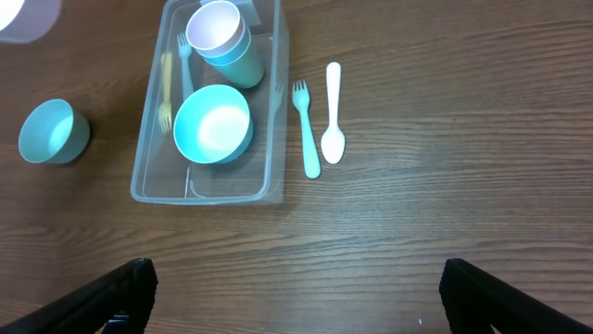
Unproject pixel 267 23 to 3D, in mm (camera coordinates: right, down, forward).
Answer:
(-44, -233, 492)

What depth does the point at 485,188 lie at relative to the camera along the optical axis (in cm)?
36.1

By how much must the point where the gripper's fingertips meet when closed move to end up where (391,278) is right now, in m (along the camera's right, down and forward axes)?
(0.118, 0.101, 0.265)

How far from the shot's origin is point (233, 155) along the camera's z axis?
1.405ft

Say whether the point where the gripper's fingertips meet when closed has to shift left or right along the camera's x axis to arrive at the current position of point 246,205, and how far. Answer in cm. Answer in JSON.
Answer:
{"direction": "left", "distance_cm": 6.7}

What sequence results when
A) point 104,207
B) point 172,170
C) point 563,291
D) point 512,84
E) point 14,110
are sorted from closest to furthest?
point 563,291 → point 512,84 → point 172,170 → point 104,207 → point 14,110

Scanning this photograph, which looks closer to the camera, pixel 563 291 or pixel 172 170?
pixel 563 291

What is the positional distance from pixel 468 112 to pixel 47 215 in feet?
2.292

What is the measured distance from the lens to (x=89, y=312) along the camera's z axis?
6.6 cm

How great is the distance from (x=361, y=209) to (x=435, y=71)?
21.9 centimetres

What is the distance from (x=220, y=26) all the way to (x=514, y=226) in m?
0.433

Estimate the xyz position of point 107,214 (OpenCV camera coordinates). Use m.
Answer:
(-0.311, 0.081, 0.496)

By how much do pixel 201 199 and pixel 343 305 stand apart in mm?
213

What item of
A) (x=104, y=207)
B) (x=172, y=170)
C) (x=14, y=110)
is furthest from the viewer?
(x=14, y=110)

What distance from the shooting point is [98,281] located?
0.243ft

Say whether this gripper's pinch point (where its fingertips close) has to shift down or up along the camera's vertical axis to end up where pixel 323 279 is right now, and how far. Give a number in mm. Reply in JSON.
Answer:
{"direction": "down", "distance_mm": 109}

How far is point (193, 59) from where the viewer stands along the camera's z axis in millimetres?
509

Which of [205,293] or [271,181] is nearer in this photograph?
[271,181]

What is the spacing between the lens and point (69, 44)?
2.133ft

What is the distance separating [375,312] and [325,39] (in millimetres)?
399

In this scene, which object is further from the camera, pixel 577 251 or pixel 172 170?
pixel 172 170

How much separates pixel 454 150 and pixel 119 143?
0.539 metres

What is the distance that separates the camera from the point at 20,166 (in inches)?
22.89

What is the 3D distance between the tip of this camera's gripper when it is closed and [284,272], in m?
0.319

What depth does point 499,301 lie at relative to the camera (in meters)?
0.068

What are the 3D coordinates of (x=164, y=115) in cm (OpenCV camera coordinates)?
(-19.0, -7.4, 44.0)

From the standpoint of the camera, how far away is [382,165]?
401 millimetres
